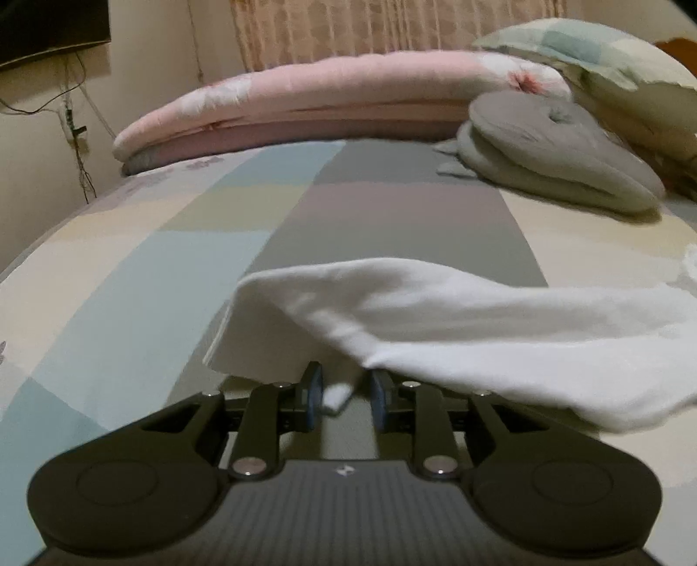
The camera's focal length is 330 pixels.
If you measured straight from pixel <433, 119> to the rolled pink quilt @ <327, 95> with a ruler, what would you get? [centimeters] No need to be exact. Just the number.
21

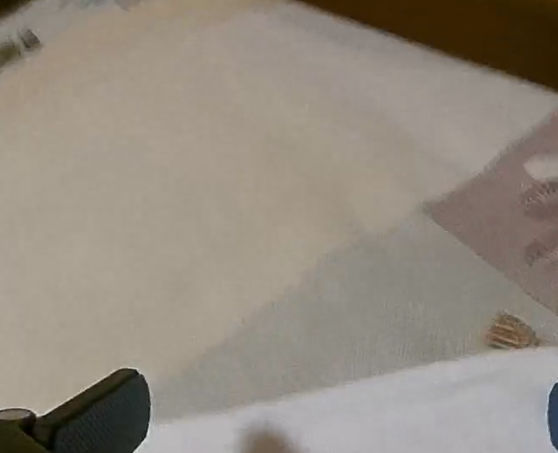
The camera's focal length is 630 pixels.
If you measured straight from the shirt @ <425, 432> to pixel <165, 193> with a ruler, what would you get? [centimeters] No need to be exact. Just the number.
17

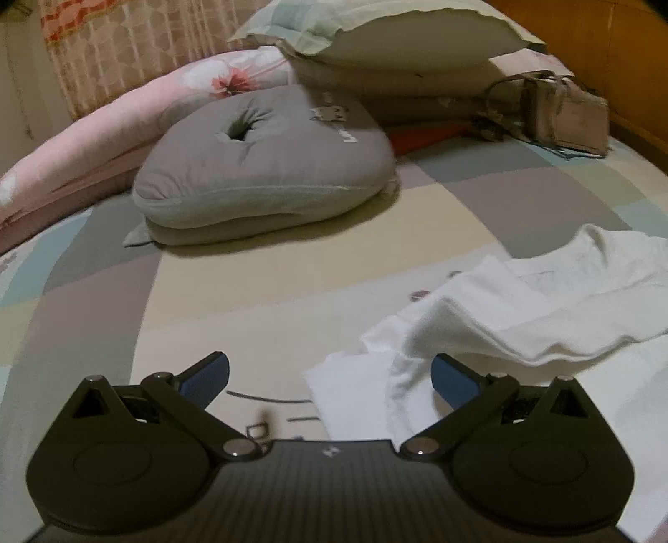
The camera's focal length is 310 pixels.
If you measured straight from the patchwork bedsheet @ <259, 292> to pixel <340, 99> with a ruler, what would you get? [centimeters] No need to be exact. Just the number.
31

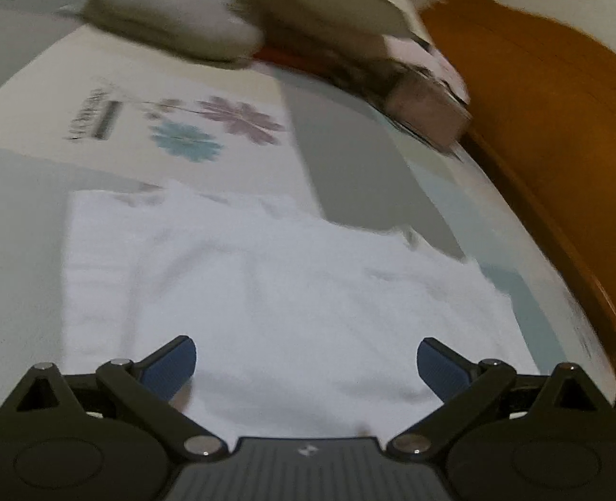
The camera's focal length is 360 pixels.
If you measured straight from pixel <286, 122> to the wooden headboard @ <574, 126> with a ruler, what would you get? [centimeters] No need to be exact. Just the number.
87

